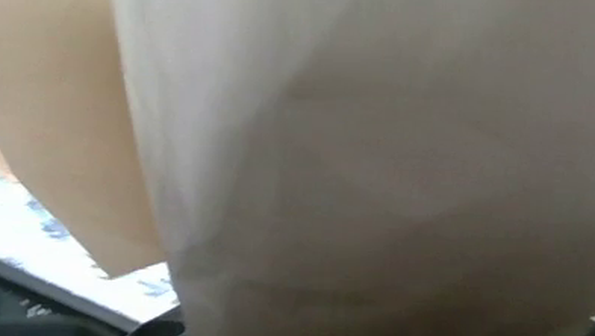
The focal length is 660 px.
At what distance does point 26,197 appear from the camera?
1.198 ft

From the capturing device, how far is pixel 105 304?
36.9cm

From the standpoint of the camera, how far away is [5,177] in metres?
0.367

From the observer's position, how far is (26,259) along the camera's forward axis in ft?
1.244
